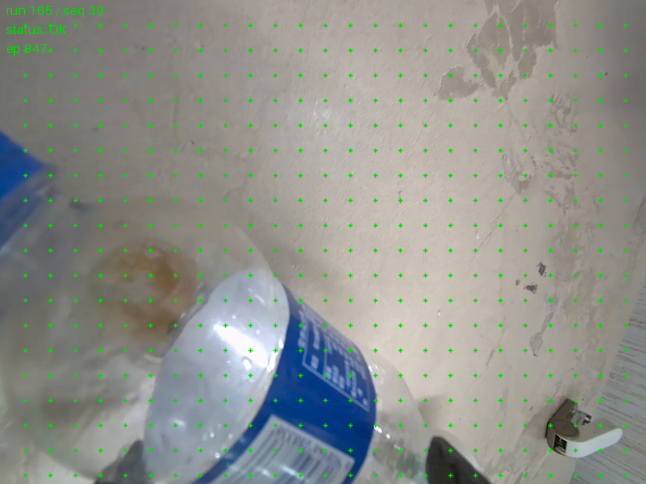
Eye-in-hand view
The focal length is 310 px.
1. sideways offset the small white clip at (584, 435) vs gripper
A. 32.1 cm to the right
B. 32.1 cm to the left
A
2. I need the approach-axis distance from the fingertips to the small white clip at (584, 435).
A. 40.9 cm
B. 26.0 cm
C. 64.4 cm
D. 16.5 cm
D
